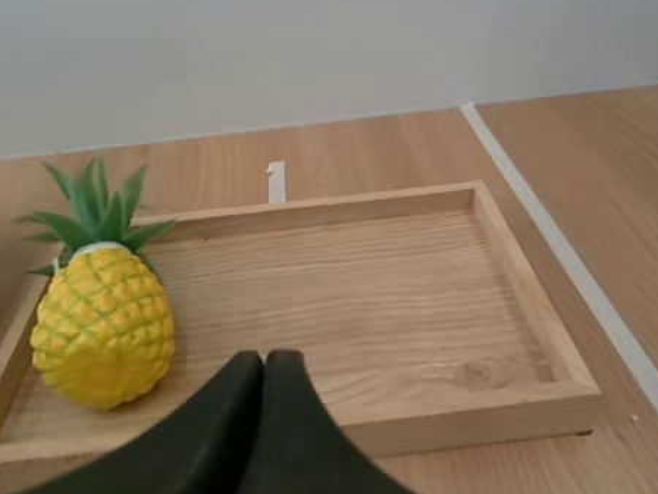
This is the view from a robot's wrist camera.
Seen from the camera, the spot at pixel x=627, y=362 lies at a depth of 10 inches.
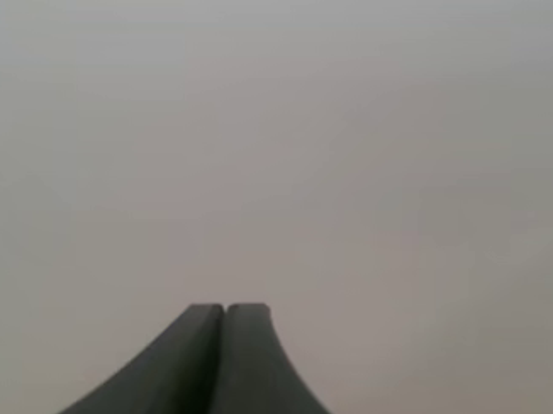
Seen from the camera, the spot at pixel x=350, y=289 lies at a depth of 19 inches.
